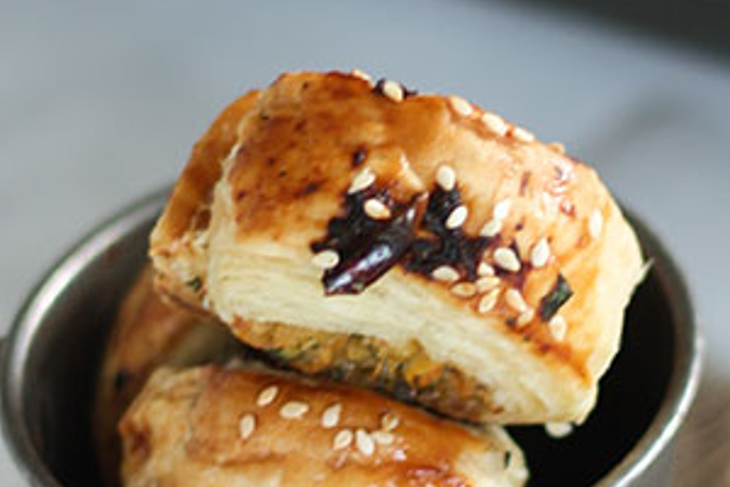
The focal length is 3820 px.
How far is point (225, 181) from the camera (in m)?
0.421
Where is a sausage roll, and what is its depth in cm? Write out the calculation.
Position in the image: (405, 247)
Endpoints: (181, 176), (621, 315)
Apparent size = √((621 − 181)² + (315 − 176)²) = 461 px
True size ≈ 5.1 cm
Distance = focal length × true size / apparent size = 3820 × 5.1 / 461 = 42.3 cm
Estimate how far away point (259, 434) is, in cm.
42.5
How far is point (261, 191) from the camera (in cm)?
41.5
